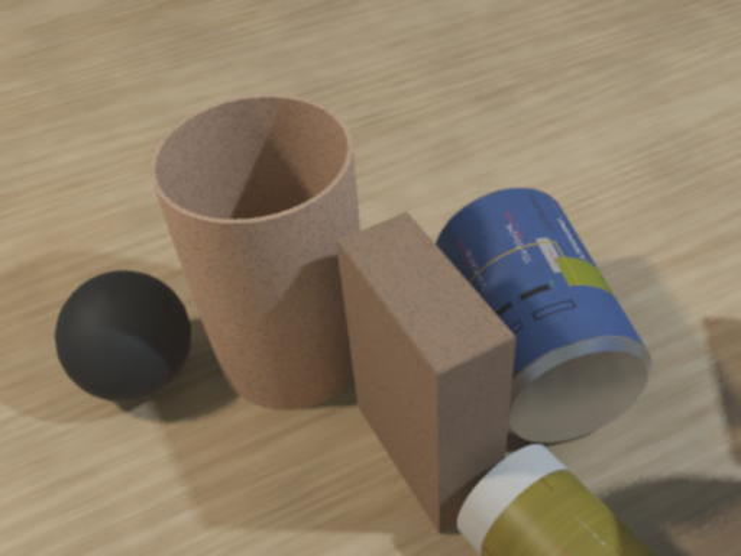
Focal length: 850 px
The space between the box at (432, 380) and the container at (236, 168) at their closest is 1.1cm.
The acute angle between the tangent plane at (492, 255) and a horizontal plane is 30°.
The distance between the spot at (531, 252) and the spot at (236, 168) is 14.8cm.
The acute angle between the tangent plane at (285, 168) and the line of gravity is 1°.
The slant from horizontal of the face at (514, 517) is 32°.
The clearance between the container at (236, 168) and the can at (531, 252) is 4.1cm.
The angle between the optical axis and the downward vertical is 43°.
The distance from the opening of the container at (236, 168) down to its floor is 12.7cm.
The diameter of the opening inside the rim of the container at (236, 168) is 8.3cm.
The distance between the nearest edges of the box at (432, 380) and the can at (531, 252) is 1.1cm.
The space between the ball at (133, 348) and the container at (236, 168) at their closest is 0.8cm.
